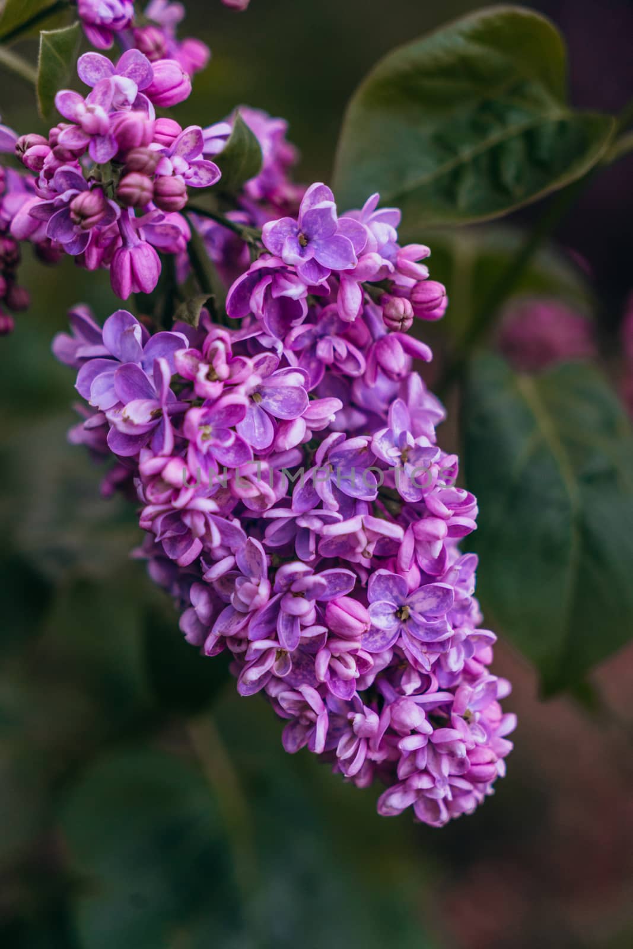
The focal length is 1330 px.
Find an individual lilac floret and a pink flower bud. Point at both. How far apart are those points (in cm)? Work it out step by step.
Individual lilac floret: at (316, 237), depth ≈ 23.7 cm
Pink flower bud: at (134, 270), depth ≈ 23.5 cm
Gap across the image ≈ 3.3 cm
Depth gap = 23.7 − 23.5 = 0.2 cm
Total distance = √(gap across the image² + depth gap²) = √(3.3² + 0.2²) = 3.3 cm
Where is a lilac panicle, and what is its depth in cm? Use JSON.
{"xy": [305, 491], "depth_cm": 23.3}
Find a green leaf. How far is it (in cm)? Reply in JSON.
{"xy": [467, 123], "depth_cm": 31.5}
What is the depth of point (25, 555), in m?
0.413
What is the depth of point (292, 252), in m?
0.235
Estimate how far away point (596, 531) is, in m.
0.339
